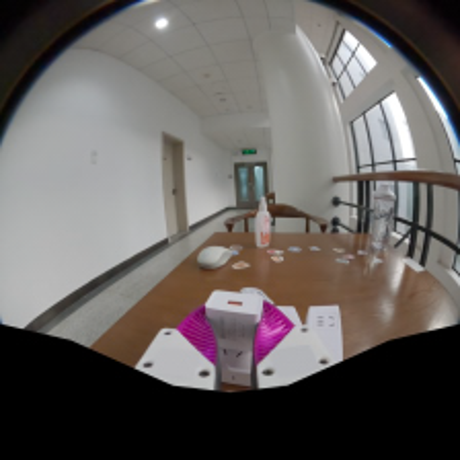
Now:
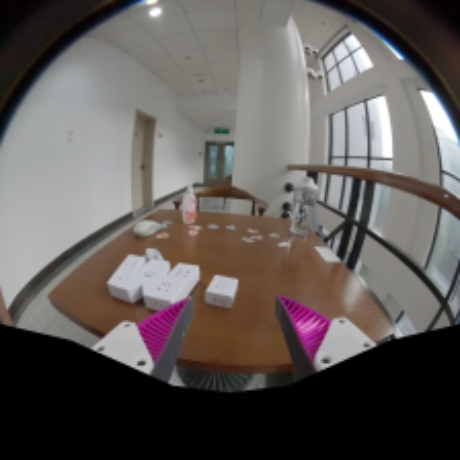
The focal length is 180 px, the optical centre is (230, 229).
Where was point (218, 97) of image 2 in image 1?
[242, 116]
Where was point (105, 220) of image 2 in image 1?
[139, 247]
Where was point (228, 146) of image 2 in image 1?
[257, 167]
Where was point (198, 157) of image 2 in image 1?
[228, 179]
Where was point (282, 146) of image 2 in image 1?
[324, 158]
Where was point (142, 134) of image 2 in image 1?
[171, 158]
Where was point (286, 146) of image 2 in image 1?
[328, 158]
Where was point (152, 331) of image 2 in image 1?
on the gripper
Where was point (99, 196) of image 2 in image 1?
[132, 221]
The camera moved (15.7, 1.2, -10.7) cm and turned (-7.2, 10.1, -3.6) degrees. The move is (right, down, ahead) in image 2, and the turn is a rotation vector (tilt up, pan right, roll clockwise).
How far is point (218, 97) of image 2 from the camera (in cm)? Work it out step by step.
In image 1: (242, 116)
Lens distortion: too large to triangulate
Estimated depth ≈ 428.9 cm
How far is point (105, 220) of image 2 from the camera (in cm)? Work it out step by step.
In image 1: (139, 247)
Lens distortion: too large to triangulate
Estimated depth ≈ 233.4 cm
